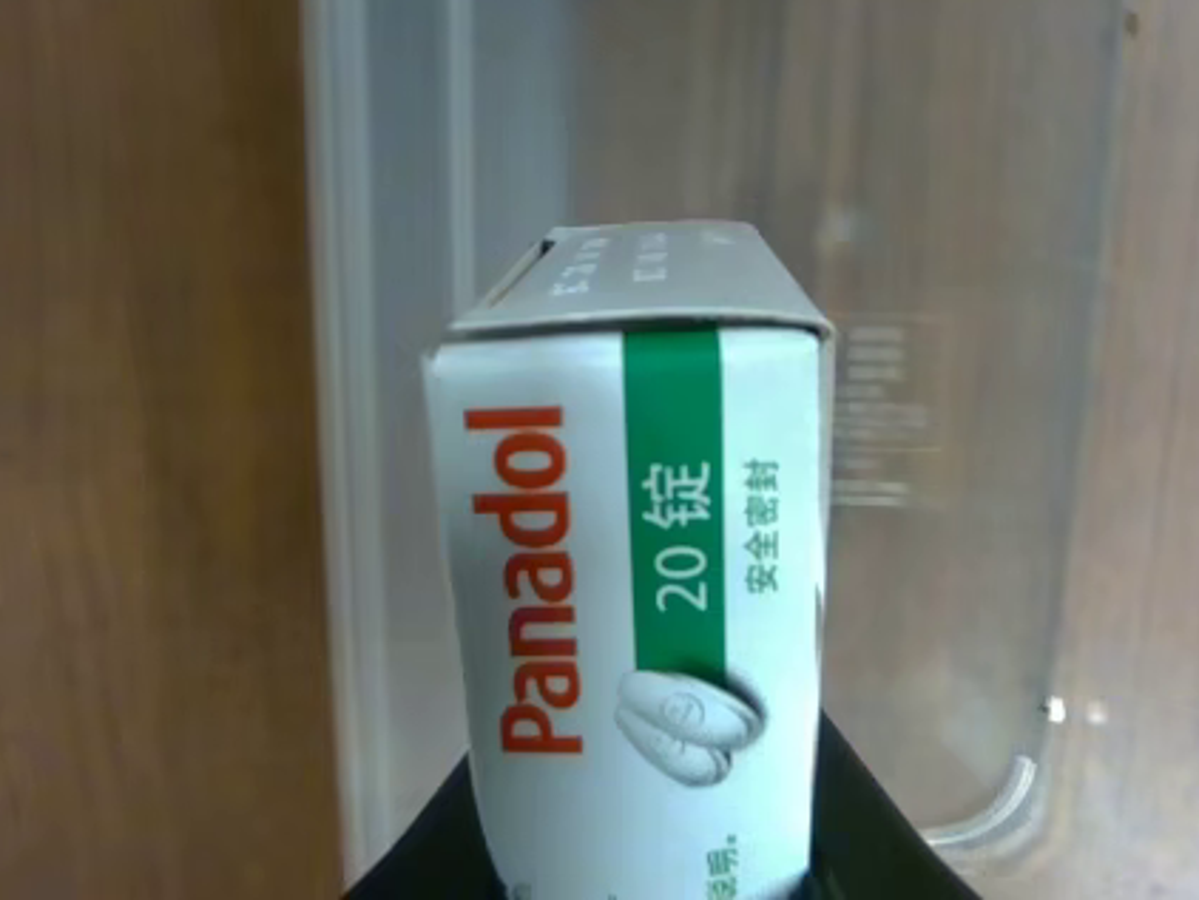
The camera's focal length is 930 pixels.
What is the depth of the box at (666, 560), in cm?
5.7
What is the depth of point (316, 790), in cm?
23.0
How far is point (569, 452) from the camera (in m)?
0.056
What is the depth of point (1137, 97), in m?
0.186
